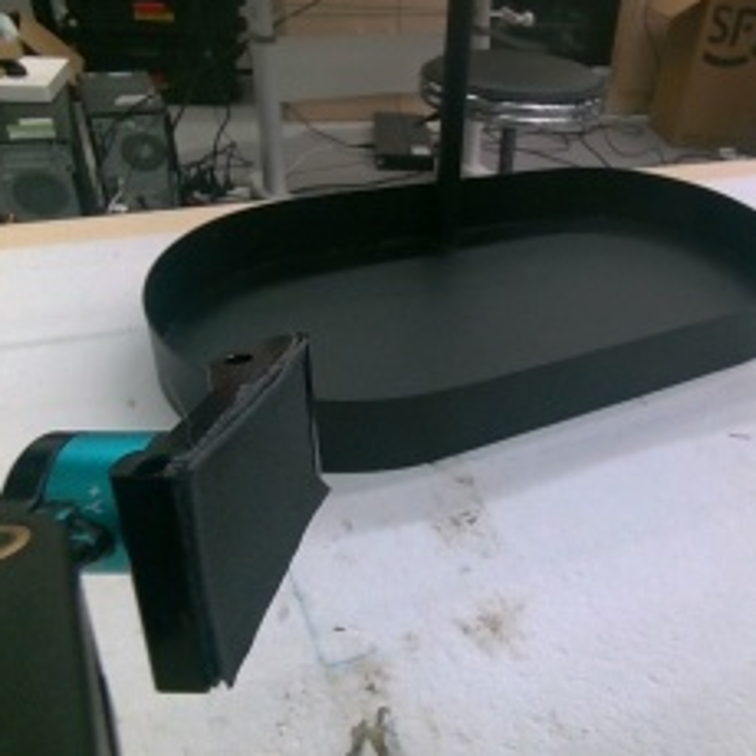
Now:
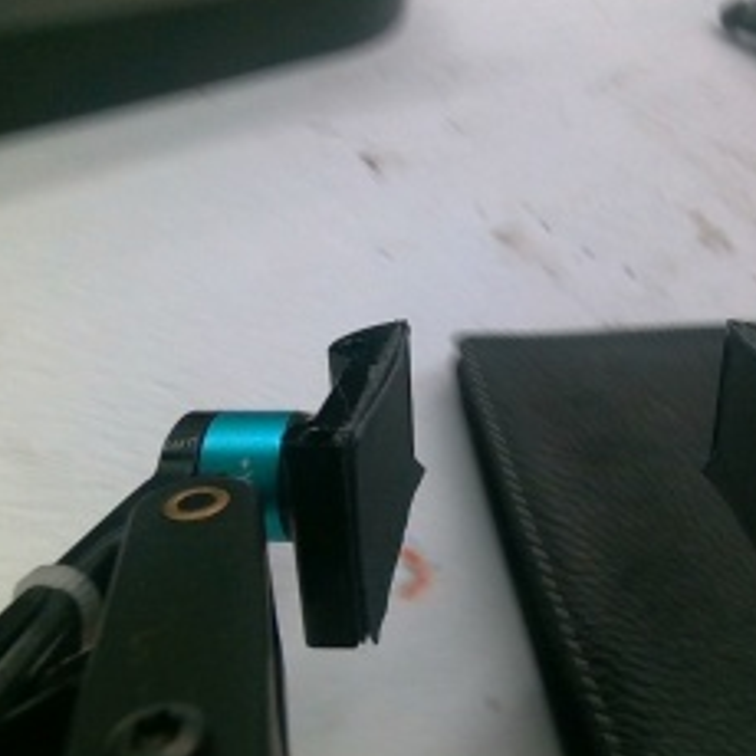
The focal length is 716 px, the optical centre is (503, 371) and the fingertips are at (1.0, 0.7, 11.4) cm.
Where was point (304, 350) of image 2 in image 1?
out of view
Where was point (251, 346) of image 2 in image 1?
[713, 649]
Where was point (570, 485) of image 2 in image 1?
out of view
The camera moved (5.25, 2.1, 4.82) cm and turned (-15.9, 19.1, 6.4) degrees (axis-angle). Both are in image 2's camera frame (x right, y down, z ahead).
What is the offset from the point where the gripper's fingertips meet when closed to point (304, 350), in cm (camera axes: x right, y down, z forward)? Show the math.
Same point in image 1: out of view, so can't triangulate
Depth ≈ 17.0 cm
Right of the camera = (x − centre x) × depth / focal length = (304 − 503) × 17.0 / 716 = -4.7 cm
Down from the camera = (y − centre y) × depth / focal length = (350 − 371) × 17.0 / 716 = -0.5 cm
Offset = (right, down, depth) − fingertips = (-4.7, -0.5, 17.0) − (1.0, 0.7, 11.4) = (-5.7, -1.2, 5.6) cm
Between the fingers? no
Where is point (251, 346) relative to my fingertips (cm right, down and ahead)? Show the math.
Same point in image 1: (713, 649)
Lens distortion: small
With the camera's turn undone = (713, 649) rotated by (15.9, -19.1, -6.4) degrees = (479, 420)
Shift in x = 479 − 251 = 228 px
Pixels from centre = 479 − 503 = -24 px
Depth = (focal length × move right − pixels from centre × move ahead) / shift = (716 × 5.25 − (-24) × 4.82) / 228 = (3759 − (-115.68)) / 228 = 3874.68 / 228 = 17.0 cm
Right of the camera = (x − centre x) × depth / focal length = (251 − 503) × 17.0 / 716 = -6.0 cm
Down from the camera = (y − centre y) × depth / focal length = (346 − 371) × 17.0 / 716 = -0.6 cm
Offset = (right, down, depth) − fingertips = (-6.0, -0.6, 17.0) − (1.0, 0.7, 11.4) = (-7.0, -1.3, 5.6) cm
Between the fingers? no
